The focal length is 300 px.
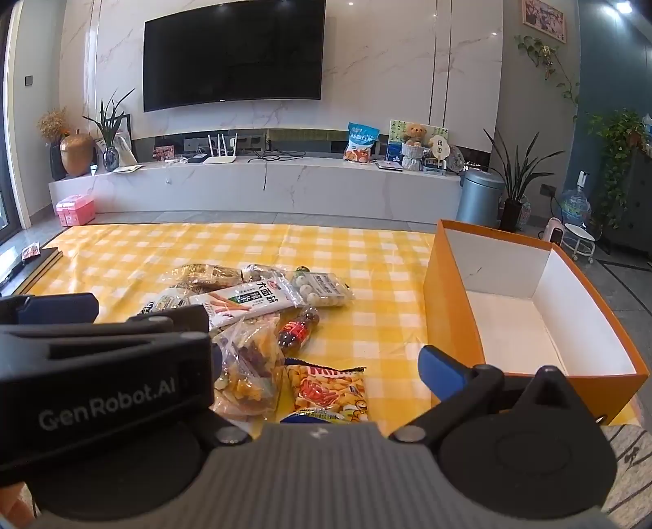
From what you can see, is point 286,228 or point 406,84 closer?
point 286,228

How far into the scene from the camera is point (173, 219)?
65.33 inches

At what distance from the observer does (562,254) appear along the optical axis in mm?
338

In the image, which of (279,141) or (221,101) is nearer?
(221,101)

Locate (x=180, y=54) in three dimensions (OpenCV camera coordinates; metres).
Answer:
(-0.872, -1.352, 1.370)

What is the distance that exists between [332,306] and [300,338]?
8.6 centimetres

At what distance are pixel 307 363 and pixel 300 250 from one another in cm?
28.3

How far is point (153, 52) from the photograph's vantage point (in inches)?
52.74

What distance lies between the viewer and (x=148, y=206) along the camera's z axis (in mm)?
1743

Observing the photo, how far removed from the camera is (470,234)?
0.40m

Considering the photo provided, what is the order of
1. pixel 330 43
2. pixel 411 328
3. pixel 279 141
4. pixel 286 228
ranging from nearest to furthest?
pixel 411 328, pixel 286 228, pixel 330 43, pixel 279 141

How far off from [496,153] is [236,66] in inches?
68.39

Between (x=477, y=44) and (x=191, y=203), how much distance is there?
6.868ft

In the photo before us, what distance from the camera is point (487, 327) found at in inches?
14.80

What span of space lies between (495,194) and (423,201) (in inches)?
17.01

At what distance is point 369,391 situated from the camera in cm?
29.2

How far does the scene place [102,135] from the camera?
161.5 cm

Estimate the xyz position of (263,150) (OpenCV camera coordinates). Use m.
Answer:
(-0.365, -0.771, 1.789)

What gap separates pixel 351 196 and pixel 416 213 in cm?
40.0

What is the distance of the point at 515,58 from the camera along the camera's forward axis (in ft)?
4.34

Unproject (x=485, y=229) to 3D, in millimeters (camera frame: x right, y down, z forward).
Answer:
(237, -63, 393)

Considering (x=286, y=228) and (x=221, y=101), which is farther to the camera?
(x=221, y=101)

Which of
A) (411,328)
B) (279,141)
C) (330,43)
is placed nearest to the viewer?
(411,328)
